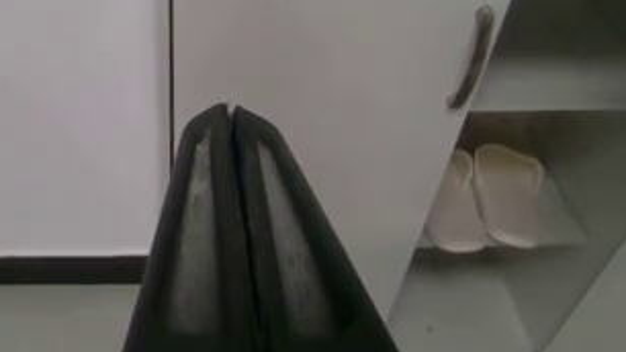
What is the depth value of the slim handle @ 475,56? Around 568 mm.
What is the depth value of the pale slippers @ 485,197? Around 938 mm.
What is the depth value of the surface at 93,119? Around 924 mm.
What is the depth value of the surface at 588,156? Around 926 mm.
What is the depth value of the surface at 432,308? Around 1095 mm.
What is the depth value of the surface at 136,174? Around 1017 mm.
What depth does the camera see the surface at 416,332 at? The depth is 1061 mm.
